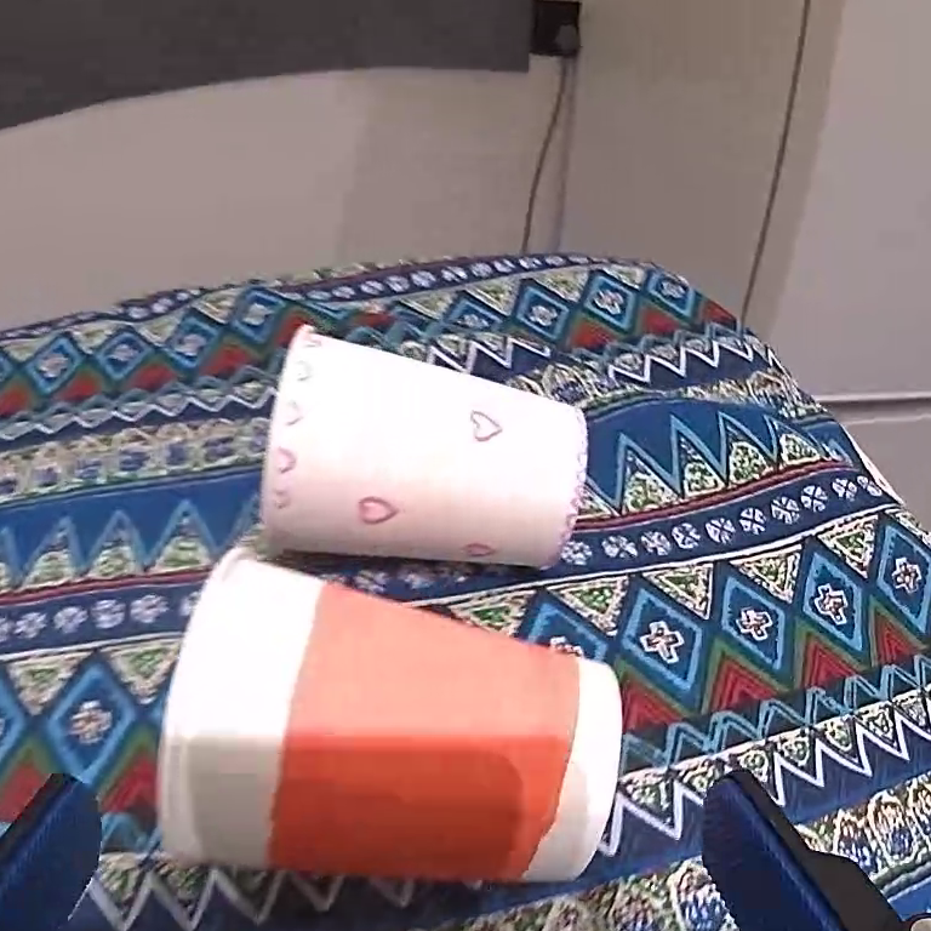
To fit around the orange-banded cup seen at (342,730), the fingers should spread 5.8 cm.
